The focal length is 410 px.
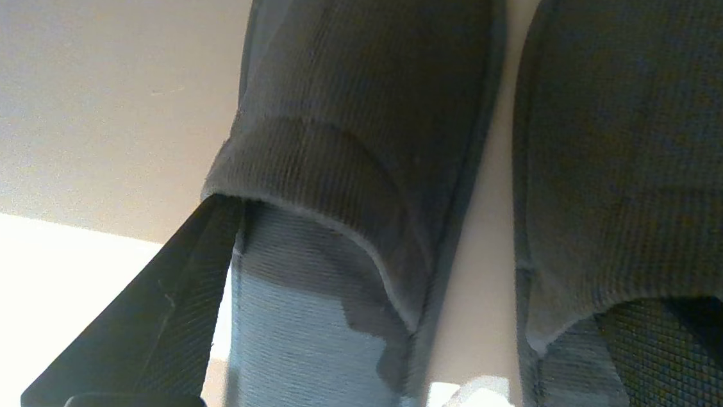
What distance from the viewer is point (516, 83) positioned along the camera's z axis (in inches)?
5.50

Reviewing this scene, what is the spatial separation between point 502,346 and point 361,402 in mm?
53

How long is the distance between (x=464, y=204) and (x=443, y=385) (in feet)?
0.221

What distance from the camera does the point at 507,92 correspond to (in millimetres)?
141

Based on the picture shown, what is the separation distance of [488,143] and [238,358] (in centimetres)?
11.6

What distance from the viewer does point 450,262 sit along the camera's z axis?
0.493ft

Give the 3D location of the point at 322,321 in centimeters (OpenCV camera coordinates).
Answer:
(-1.3, 4.0, 13.9)

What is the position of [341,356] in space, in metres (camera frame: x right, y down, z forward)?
(-0.007, 0.052, 0.140)

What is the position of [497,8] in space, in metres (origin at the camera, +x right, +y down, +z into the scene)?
(0.047, -0.067, 0.142)

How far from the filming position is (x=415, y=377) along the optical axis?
0.473 ft

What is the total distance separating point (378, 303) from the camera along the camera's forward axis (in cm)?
14.0

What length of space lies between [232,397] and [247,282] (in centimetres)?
4.5

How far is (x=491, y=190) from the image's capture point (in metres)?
0.143

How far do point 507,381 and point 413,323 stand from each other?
4.2 cm

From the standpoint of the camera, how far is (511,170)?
13.9 centimetres

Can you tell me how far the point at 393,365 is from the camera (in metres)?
0.141

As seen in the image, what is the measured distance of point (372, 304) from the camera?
5.49 inches
